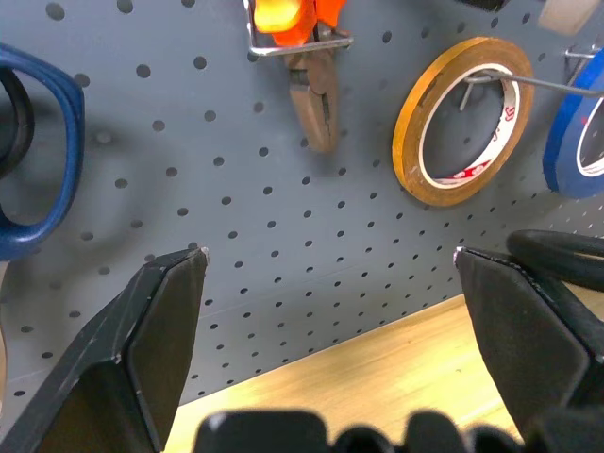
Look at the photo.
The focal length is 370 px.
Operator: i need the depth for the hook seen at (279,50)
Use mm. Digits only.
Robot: 153
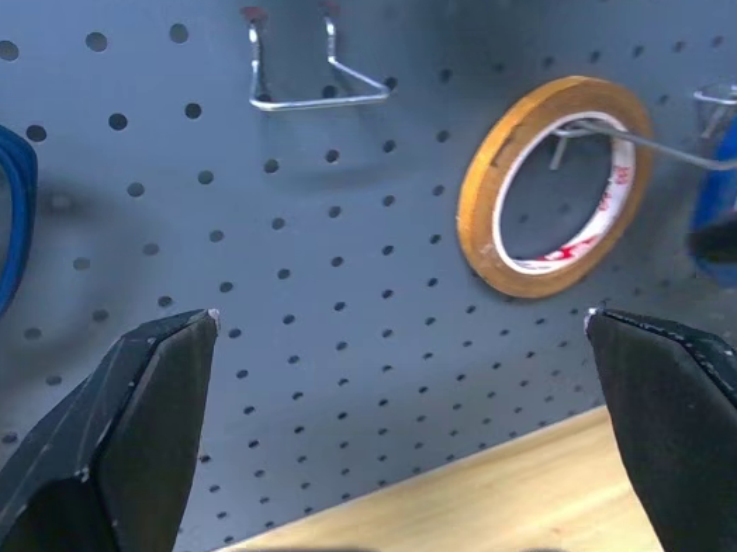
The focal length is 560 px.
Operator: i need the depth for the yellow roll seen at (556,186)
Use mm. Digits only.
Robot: 267
